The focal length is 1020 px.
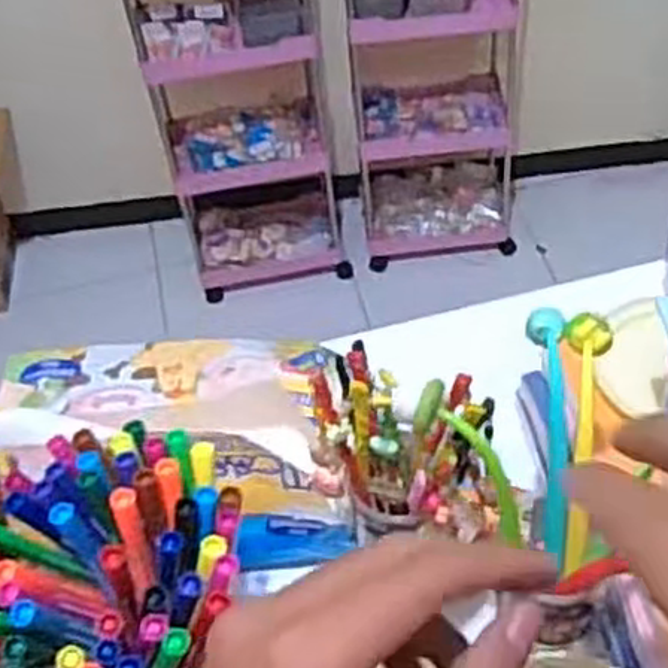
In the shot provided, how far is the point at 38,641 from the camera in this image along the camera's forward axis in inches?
15.33

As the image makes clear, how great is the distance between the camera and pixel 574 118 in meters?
2.106

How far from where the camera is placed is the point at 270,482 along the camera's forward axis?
1.706 feet

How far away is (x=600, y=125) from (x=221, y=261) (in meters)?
0.843

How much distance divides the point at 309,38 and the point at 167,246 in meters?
0.637

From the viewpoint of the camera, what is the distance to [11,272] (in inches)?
84.71

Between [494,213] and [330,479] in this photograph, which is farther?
[494,213]

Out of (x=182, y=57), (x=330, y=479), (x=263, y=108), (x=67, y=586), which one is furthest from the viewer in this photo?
(x=263, y=108)

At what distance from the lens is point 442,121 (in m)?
1.914

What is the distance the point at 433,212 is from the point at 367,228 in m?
0.139

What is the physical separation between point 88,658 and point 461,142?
1.622m

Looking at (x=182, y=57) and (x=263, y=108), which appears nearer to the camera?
(x=182, y=57)

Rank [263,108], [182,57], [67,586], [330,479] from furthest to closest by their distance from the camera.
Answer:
[263,108] > [182,57] > [330,479] > [67,586]

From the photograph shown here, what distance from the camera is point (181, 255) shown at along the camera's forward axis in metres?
2.116

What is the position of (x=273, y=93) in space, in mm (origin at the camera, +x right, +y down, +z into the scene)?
(-113, -453, 1890)

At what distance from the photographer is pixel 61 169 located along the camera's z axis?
217.7 cm

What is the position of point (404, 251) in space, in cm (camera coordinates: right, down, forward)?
(14.7, -17.2, 208.4)

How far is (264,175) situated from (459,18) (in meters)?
0.455

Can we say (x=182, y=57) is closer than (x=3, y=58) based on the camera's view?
Yes

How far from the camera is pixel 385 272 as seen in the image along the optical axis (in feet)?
6.902

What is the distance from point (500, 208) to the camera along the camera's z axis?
6.821 feet

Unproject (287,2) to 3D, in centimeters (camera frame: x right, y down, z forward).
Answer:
(-8.0, -56.7, 170.3)

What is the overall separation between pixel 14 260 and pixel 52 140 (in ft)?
0.861
